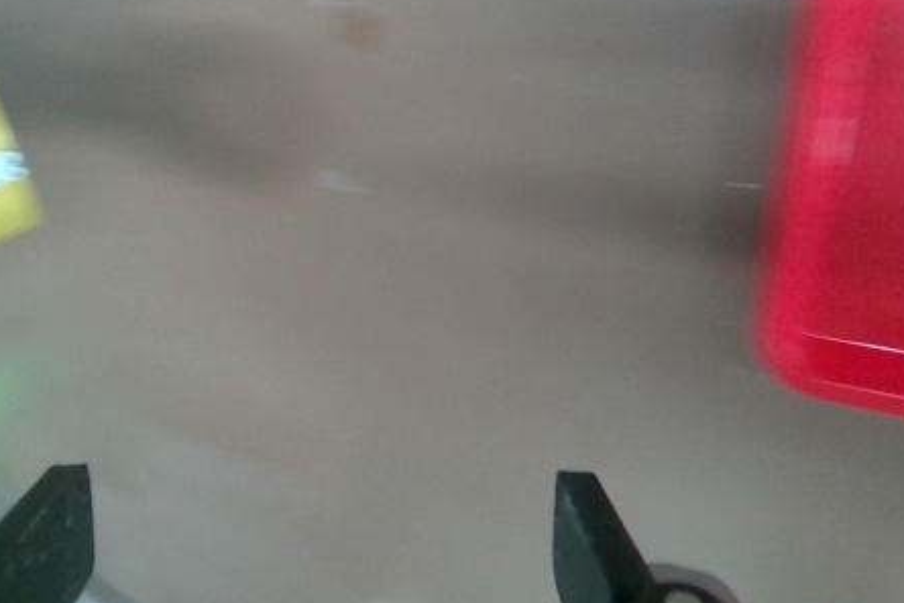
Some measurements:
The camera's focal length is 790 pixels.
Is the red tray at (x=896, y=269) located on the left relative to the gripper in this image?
No.
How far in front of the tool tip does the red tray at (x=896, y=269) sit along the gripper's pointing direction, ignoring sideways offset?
Depth-wise, along the approach, the red tray at (x=896, y=269) lies in front of the fingers by 26.4 cm.
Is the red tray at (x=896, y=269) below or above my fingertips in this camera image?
In the camera image, the red tray at (x=896, y=269) is above the fingertips.
